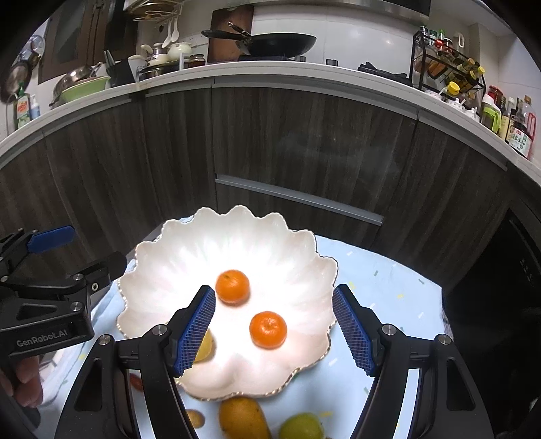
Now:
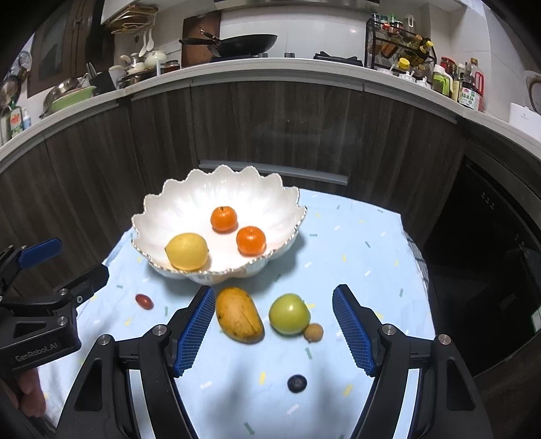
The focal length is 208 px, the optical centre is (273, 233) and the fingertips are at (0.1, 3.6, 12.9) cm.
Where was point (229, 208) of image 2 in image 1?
[242, 275]
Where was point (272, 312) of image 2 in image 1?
[283, 431]
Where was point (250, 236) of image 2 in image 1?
[268, 330]
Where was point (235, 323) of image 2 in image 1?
out of view
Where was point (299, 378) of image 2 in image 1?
out of view
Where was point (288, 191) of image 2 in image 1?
[322, 262]
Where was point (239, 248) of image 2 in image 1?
[253, 338]
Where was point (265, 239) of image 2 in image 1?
[286, 331]
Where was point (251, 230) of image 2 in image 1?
[270, 321]
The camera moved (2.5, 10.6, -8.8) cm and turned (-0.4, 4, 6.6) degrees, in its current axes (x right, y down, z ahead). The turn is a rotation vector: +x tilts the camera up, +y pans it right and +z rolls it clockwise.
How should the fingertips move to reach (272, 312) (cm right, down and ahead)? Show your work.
Match in image 1: (283, 431)
Lens distortion: too large to triangulate
Depth: about 22.1 cm
Right of the camera: about -0.2 cm
Down from the camera: about 8.9 cm
From the fingertips = (right, down, depth) - fingertips = (-0.2, 8.9, 22.1) - (0.1, 3.6, 12.9) = (-0.3, 5.3, 9.2) cm
Is that point where the fingertips would close? no
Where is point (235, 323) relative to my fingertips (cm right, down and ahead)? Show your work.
Match in image 1: out of view, so can't triangulate
Depth: about 21.3 cm
Right of the camera: about -4.2 cm
Down from the camera: about 10.0 cm
From the fingertips = (right, down, depth) - fingertips = (-4.2, 10.0, 21.3) - (0.1, 3.6, 12.9) = (-4.3, 6.4, 8.4) cm
Is that point where the fingertips would close? no
